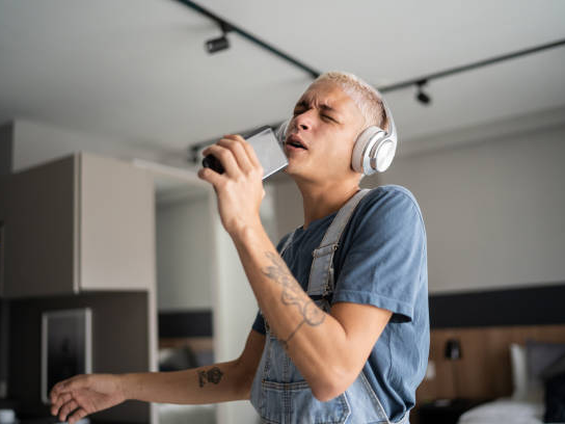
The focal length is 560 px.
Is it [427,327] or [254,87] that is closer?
[427,327]

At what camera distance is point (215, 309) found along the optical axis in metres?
3.77

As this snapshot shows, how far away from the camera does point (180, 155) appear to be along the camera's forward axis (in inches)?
210

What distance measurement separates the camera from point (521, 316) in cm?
476

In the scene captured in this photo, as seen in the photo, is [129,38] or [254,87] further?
[254,87]

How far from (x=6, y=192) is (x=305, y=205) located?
9.68ft

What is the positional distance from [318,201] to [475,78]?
316cm

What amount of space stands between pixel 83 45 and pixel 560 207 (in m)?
3.92

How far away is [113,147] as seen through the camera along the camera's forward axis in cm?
484

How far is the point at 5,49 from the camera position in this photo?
3.10 m

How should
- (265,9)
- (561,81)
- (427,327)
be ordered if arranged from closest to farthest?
(427,327), (265,9), (561,81)

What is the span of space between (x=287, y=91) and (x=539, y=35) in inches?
64.4

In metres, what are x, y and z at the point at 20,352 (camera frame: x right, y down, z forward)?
(-1.85, 0.99, 3.96)

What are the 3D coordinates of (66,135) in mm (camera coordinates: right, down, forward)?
(-1718, -609, 4473)

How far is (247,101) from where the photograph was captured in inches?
161

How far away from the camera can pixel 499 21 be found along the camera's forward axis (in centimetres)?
303

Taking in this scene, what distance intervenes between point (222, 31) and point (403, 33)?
3.33ft

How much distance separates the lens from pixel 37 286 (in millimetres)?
3156

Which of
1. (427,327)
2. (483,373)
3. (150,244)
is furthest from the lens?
(483,373)

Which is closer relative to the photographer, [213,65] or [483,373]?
[213,65]

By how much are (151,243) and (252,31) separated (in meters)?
1.37

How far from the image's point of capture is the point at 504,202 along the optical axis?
4982 mm

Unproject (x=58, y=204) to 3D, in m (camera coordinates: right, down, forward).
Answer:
(-1.25, -0.04, 3.12)
